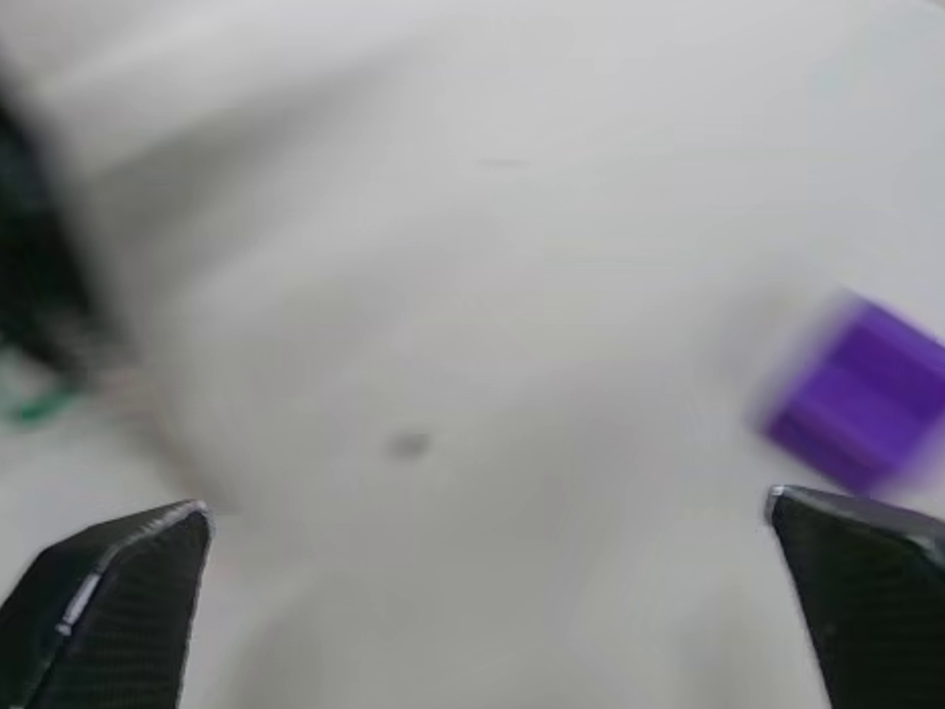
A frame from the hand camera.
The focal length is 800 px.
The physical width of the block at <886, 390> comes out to 27 mm.
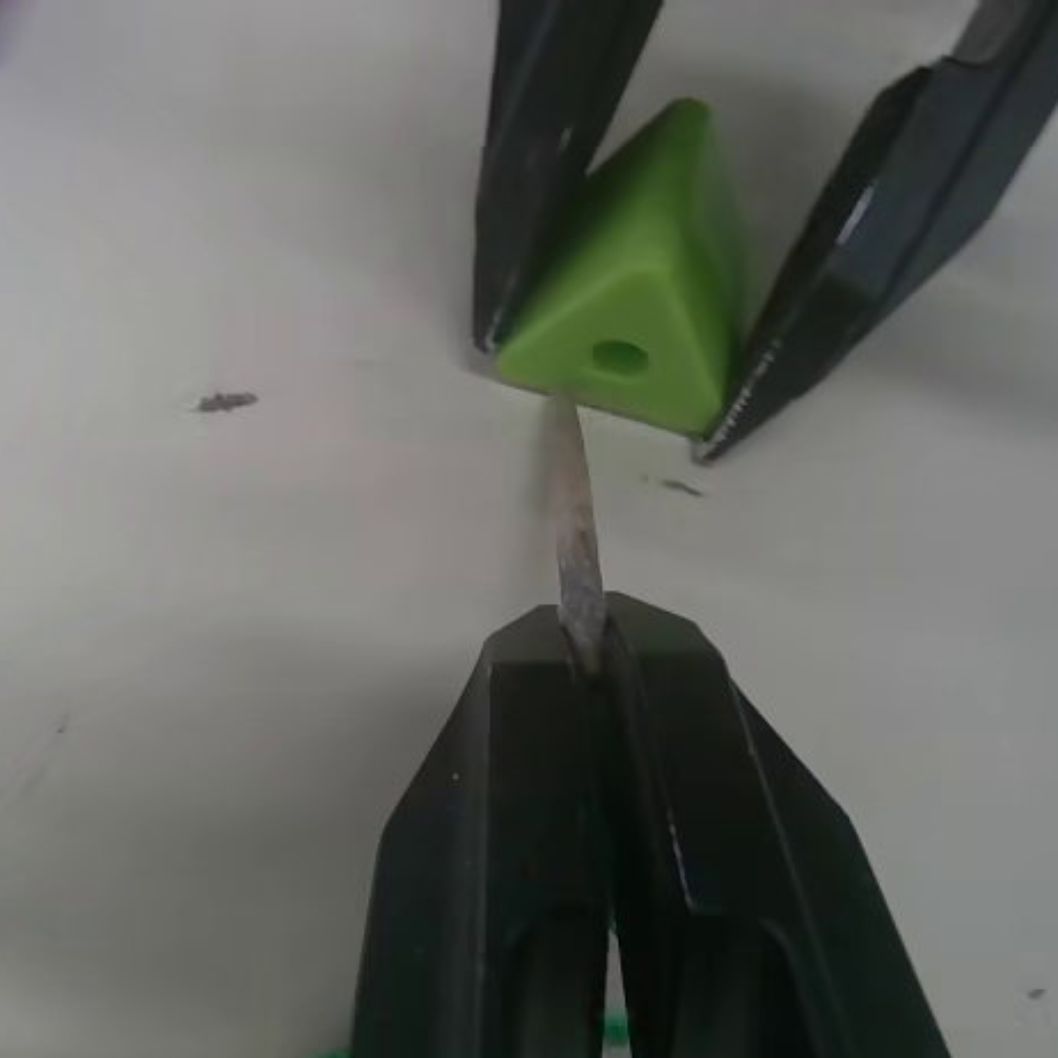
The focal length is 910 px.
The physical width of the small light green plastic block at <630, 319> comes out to 25 mm.
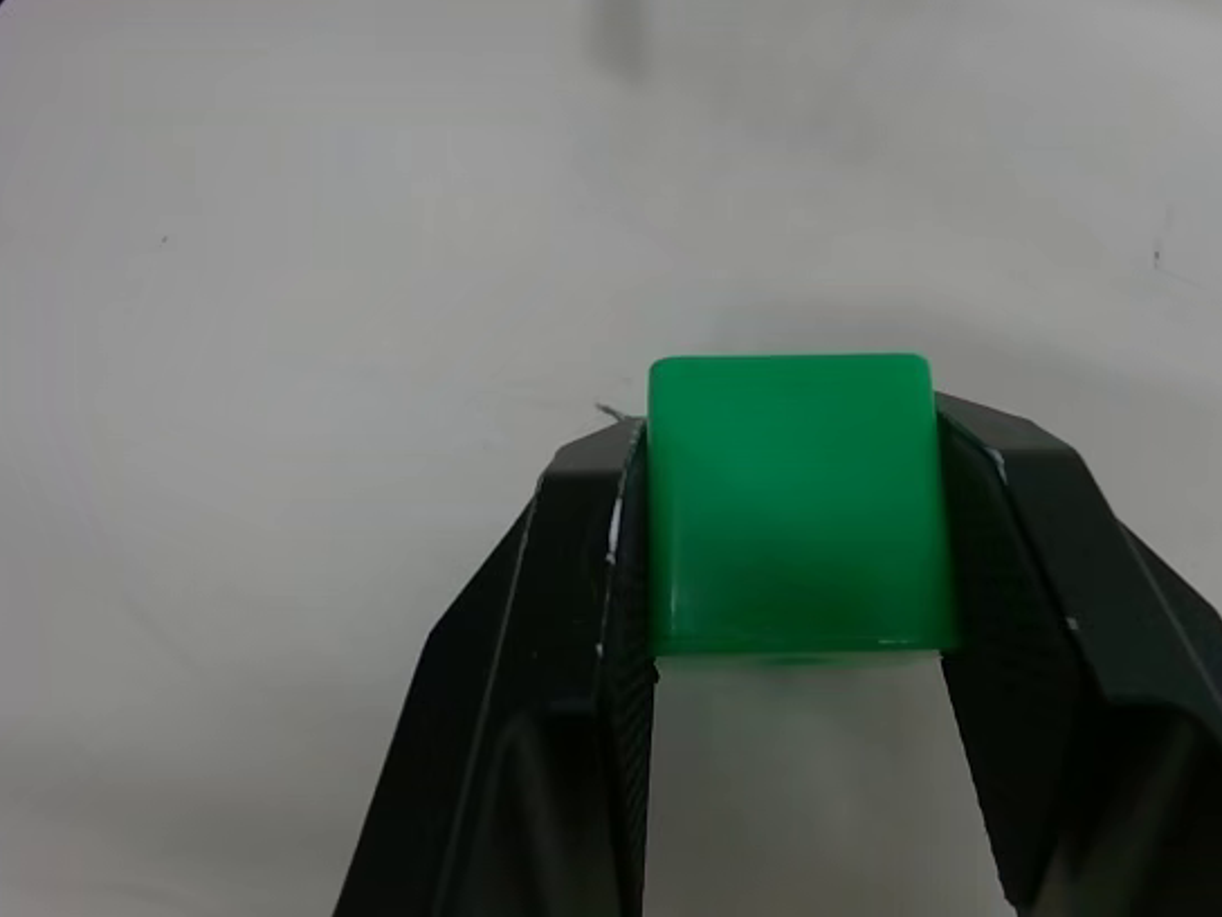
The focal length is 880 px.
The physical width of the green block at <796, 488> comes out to 26 mm.
